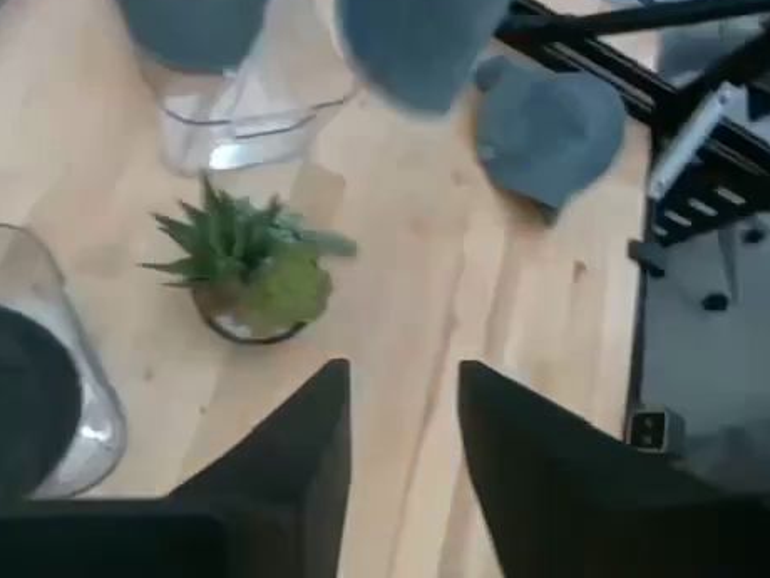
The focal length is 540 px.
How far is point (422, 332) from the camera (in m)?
0.524
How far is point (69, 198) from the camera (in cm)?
44.7
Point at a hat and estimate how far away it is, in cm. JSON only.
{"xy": [193, 14], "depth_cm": 42.8}
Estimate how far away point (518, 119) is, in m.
0.605
